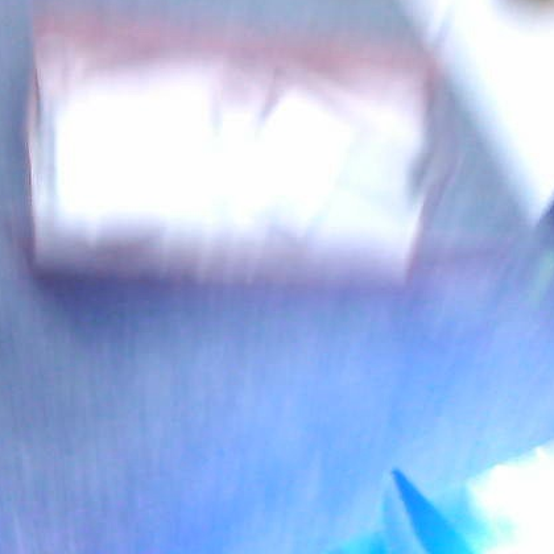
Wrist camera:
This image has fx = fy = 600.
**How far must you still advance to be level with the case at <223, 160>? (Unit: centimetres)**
17.2 centimetres

